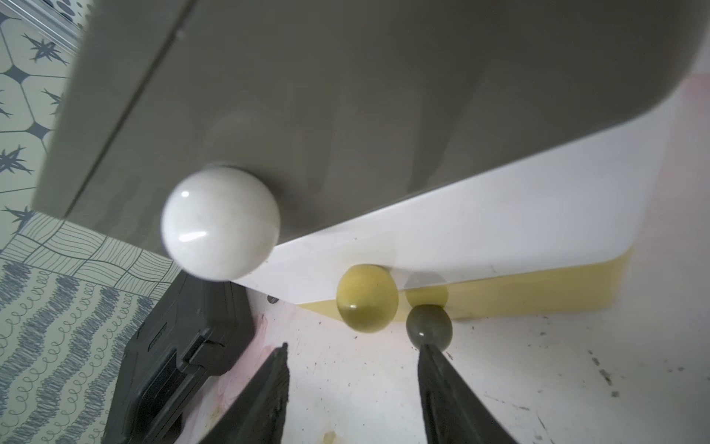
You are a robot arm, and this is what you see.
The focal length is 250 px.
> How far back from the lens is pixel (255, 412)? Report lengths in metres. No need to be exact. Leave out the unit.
0.06
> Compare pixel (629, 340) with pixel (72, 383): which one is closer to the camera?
pixel (629, 340)
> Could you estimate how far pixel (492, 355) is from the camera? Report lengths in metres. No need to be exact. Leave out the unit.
0.16
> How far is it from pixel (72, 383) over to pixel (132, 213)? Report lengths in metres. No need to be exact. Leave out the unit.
0.53
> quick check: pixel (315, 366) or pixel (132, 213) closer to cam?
pixel (132, 213)
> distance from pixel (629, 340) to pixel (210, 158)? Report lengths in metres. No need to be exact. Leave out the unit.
0.21
